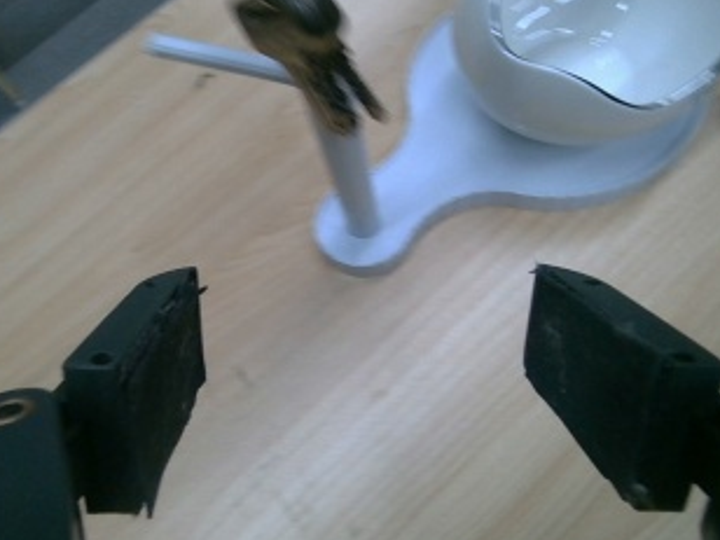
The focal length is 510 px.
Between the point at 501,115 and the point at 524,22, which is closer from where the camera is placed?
the point at 501,115

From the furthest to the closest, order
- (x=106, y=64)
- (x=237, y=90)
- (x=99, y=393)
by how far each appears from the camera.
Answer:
(x=106, y=64)
(x=237, y=90)
(x=99, y=393)

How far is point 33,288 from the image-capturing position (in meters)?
0.32

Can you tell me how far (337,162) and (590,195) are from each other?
147 millimetres

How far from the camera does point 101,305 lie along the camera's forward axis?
31.2cm

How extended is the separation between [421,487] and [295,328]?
10.7cm

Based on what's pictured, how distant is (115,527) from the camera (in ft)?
0.85

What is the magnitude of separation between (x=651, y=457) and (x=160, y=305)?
78 millimetres

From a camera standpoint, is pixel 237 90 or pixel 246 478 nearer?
pixel 246 478

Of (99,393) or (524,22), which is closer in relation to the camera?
(99,393)

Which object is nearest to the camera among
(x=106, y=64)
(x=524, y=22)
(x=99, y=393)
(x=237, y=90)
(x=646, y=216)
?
(x=99, y=393)

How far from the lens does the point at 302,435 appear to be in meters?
0.27

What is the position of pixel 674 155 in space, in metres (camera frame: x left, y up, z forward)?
(-0.170, 0.062, 0.291)

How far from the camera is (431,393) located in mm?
268

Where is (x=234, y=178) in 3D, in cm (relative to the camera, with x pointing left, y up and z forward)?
(8.5, 6.1, 33.6)

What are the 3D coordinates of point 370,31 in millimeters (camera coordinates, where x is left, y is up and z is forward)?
(-7, 173, 369)

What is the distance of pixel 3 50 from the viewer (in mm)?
1291

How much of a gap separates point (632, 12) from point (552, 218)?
0.13 m

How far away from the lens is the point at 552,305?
0.10 meters

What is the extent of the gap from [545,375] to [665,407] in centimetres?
2.8

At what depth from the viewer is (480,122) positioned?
312 mm

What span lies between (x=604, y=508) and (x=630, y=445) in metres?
0.20

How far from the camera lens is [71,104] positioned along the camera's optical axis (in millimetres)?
383
